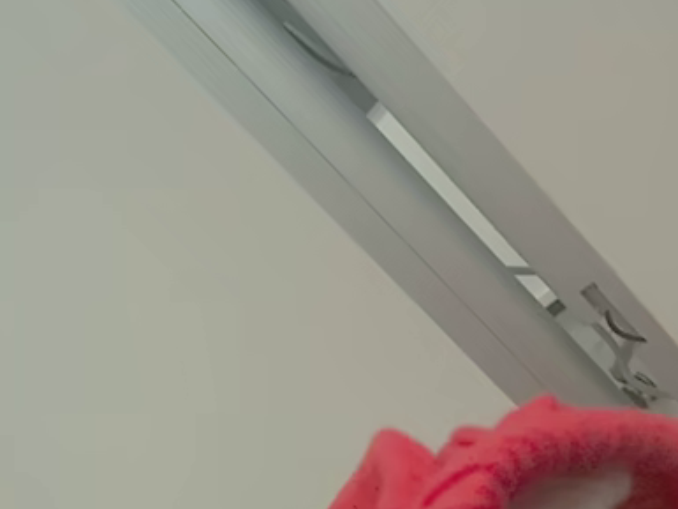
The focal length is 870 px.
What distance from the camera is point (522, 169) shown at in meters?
0.311

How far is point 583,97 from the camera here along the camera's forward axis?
28.7 cm

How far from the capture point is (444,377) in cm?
36.5

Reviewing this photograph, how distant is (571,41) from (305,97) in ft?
0.351

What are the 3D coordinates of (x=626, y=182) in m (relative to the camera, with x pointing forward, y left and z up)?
(0.292, -0.098, 0.025)

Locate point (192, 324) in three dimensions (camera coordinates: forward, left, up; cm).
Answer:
(42.4, 7.0, -3.5)

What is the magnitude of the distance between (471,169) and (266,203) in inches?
3.75

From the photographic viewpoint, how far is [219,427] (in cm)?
44.7

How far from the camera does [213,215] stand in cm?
39.2

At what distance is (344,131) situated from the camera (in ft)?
1.117

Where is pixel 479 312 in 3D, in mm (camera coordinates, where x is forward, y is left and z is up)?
(344, -56, -23)

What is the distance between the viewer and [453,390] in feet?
1.196

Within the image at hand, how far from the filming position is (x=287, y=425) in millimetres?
425

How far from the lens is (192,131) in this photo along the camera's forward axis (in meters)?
0.378
